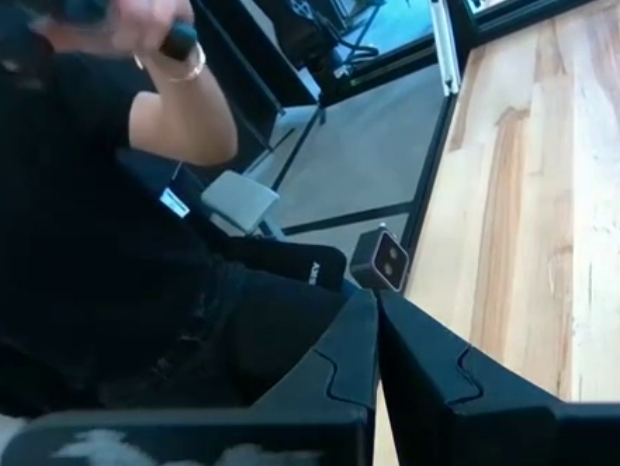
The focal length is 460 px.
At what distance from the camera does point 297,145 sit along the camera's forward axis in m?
3.274

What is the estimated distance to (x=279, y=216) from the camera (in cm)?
268.6

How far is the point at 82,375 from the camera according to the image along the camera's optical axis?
74.1 centimetres

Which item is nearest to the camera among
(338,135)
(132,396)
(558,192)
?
(558,192)

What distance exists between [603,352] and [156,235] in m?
0.653

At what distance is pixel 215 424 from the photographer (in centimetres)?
3.4

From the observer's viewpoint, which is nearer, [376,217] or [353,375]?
[353,375]

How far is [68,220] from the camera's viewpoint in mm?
658

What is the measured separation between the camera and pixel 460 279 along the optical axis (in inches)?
15.10

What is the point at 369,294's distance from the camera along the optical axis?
3.97 inches

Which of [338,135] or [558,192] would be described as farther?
[338,135]

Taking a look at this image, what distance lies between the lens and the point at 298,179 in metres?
2.865

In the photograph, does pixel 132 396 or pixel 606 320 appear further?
pixel 132 396

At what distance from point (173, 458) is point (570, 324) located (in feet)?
1.076

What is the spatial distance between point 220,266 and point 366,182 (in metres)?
1.583

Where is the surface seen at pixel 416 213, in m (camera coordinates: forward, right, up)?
(0.478, 0.113, 0.021)

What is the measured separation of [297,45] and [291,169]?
2274mm

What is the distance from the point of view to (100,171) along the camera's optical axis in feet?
2.239

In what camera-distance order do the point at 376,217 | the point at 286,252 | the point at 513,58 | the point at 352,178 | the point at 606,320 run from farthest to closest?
the point at 352,178 → the point at 376,217 → the point at 286,252 → the point at 513,58 → the point at 606,320

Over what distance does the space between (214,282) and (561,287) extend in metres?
0.633

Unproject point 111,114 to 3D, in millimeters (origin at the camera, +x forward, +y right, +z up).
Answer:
(631, -264, 158)

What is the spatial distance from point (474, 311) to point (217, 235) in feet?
2.468

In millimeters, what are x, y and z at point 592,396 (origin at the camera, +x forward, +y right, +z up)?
(261, 170, -98)
